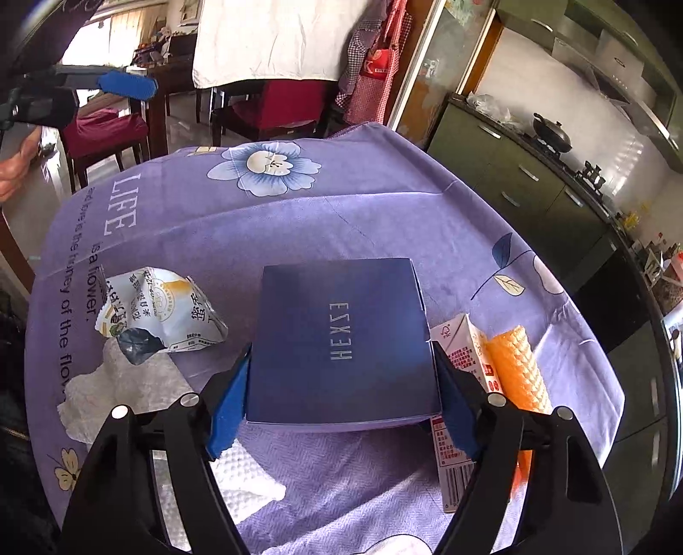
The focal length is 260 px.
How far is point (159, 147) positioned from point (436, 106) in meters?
1.61

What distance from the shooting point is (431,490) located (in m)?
0.12

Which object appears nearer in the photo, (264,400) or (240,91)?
(264,400)

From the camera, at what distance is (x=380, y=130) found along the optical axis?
418mm

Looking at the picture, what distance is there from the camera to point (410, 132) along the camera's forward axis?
124.0cm

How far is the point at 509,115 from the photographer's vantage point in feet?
4.03

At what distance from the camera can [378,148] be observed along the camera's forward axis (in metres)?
0.40

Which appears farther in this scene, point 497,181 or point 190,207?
point 497,181

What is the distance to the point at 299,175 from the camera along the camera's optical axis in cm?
28.8

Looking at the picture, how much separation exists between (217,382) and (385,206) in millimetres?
256

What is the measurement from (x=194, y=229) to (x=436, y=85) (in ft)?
4.81

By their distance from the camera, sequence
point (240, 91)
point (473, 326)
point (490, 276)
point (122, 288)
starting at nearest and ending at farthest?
point (122, 288) → point (473, 326) → point (490, 276) → point (240, 91)

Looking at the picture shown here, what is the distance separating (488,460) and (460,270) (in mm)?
229

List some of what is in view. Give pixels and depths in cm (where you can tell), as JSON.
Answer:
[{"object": "dark blue box", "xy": [342, 342], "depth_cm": 10.3}, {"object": "white paper towel", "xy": [120, 393]}, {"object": "orange ridged roll", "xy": [521, 372], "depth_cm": 13.6}, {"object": "purple tablecloth", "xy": [363, 214], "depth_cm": 26.6}, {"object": "milk carton", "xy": [463, 344], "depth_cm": 12.8}, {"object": "crumpled white snack wrapper", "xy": [158, 316], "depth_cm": 10.8}]

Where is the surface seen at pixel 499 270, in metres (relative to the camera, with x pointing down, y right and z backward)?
(-0.015, 0.193, -0.273)

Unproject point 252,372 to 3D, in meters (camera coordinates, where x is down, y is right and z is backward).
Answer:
(0.036, -0.034, -0.096)

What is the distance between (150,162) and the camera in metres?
0.25

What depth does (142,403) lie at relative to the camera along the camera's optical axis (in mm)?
94
